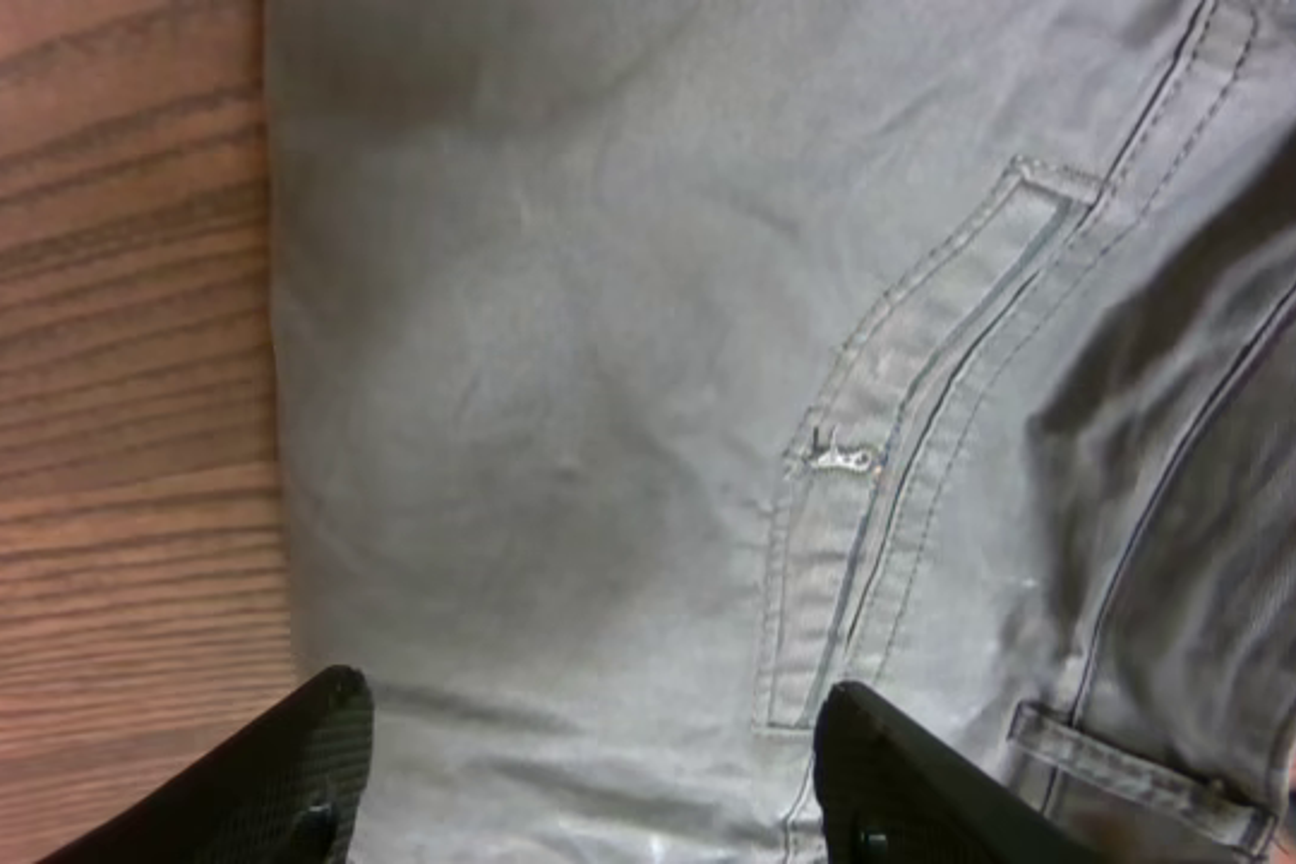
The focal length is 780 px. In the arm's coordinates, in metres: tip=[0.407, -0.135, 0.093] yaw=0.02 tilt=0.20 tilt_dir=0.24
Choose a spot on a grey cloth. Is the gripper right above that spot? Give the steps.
Grey cloth: pixel (819, 310)
Where the gripper would land: (521, 427)
Error right in the image ≈ 0.069 m
Error up in the image ≈ 0.025 m
Image right, in the arm's axes = (cos(yaw), sin(yaw)) = (cos(0.02), sin(0.02)) = (1.000, 0.020)
Image up, in the arm's axes = (-sin(yaw), cos(yaw)) = (-0.020, 1.000)
Move = error right × image right + error up × image up = 0.069 × (1.000, 0.020) + 0.025 × (-0.020, 1.000) = (0.069, 0.026) m
New position = tip + move = (0.407, -0.135) + (0.069, 0.026) = (0.476, -0.109) m
Length of the move = √(0.069² + 0.026²) = 0.074 m
Lined up (within 0.02 m)? 0.074 ≥ 0.02, so no
